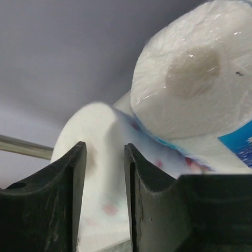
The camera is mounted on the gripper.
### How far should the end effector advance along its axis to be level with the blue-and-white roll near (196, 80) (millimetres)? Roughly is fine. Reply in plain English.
About 29 mm.

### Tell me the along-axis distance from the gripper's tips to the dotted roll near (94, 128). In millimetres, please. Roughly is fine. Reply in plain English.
31 mm ahead.

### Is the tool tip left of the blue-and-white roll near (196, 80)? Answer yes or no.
yes

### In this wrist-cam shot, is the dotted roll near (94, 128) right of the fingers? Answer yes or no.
no

